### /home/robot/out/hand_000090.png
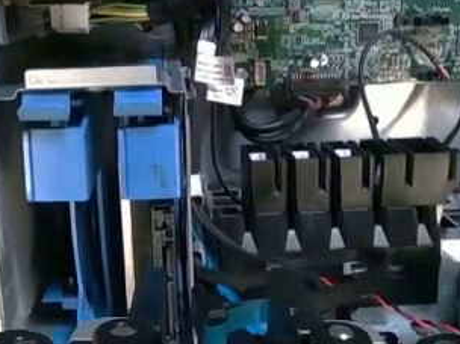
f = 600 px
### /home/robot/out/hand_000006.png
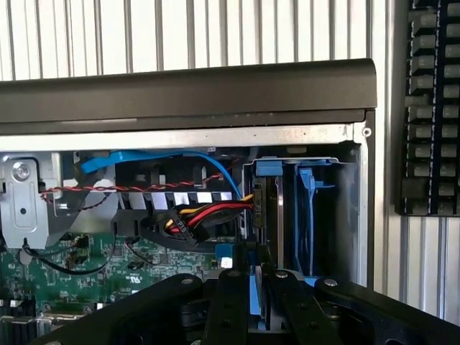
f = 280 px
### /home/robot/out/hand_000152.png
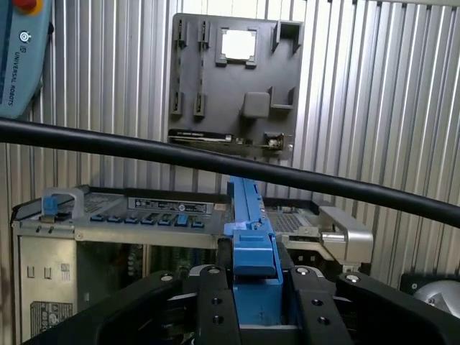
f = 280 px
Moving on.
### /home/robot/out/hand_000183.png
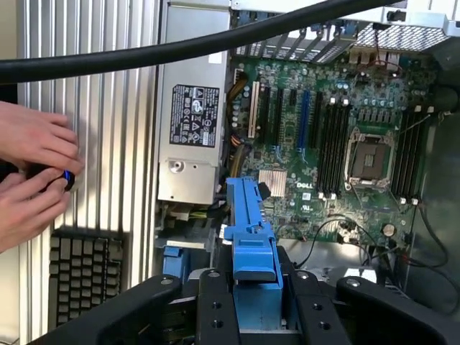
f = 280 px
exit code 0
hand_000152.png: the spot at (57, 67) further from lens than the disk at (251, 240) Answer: yes
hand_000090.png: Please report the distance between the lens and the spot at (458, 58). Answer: It's roughly 35.1 cm from the lens.
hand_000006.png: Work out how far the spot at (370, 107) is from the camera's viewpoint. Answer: Looks like 15.2 cm.
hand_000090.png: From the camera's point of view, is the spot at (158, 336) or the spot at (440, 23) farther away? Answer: I think the spot at (440, 23).
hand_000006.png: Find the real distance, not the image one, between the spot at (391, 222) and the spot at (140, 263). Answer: That's roughly 29.7 cm.
